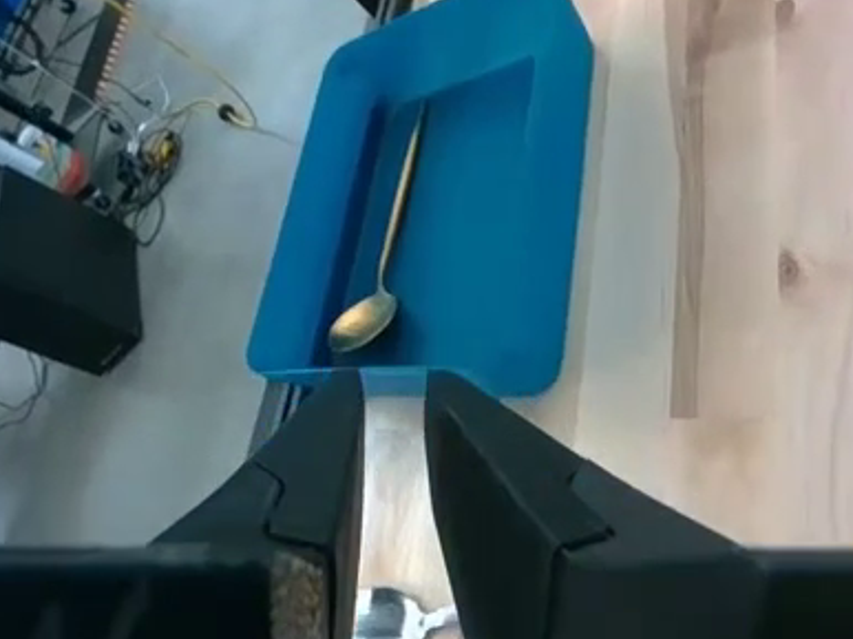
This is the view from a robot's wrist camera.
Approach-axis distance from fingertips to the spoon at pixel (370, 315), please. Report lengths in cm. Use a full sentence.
The fingertips would come level with the spoon at pixel (370, 315) after a forward move of 31.8cm.

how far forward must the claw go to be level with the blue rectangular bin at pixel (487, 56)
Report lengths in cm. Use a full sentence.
In the pointing direction, the distance still to close between the jaws and the blue rectangular bin at pixel (487, 56) is 41.4cm.

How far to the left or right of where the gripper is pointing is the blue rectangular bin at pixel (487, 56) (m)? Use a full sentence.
The left/right gap between the gripper fingers and the blue rectangular bin at pixel (487, 56) measures 0.097m right.

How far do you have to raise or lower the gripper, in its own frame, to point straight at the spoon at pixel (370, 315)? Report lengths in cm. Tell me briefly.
It's 12.2cm down in the gripper's frame.

